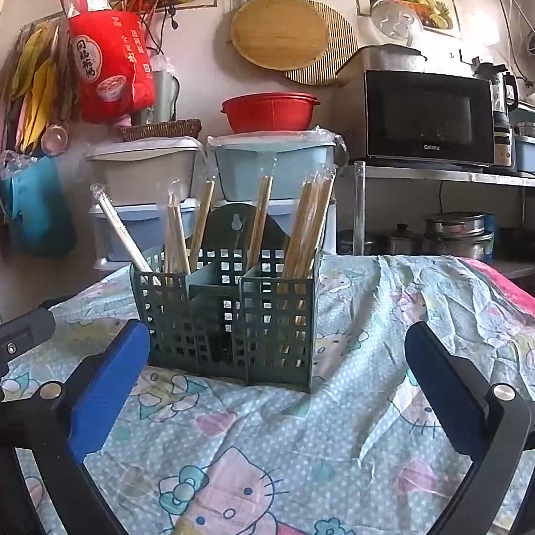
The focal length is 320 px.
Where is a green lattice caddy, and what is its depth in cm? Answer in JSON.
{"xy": [215, 322], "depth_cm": 27.6}
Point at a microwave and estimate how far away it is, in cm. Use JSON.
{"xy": [396, 117], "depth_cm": 79.1}
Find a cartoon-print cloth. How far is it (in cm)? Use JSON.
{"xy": [212, 471], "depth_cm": 16.7}
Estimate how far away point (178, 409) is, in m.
0.23
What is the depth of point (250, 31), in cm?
101.1
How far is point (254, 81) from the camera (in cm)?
108.6
